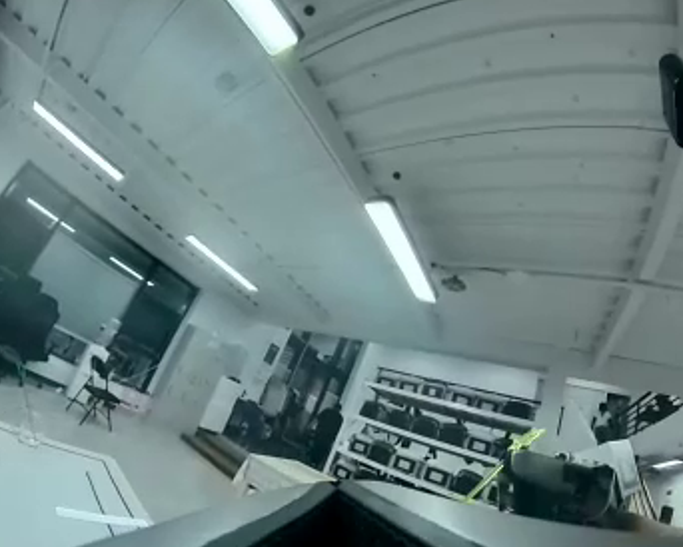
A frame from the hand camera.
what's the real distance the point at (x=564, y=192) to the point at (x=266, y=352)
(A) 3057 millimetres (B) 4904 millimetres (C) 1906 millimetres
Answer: (B)
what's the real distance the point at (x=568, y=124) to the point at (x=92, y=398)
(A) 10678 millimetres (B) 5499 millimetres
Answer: (B)
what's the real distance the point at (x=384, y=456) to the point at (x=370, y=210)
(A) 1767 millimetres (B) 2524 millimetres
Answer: (B)
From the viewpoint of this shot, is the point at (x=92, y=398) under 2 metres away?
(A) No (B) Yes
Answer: (A)
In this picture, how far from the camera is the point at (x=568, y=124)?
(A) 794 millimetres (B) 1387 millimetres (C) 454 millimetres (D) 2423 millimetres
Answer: (B)
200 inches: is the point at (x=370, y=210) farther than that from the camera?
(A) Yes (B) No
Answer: (B)
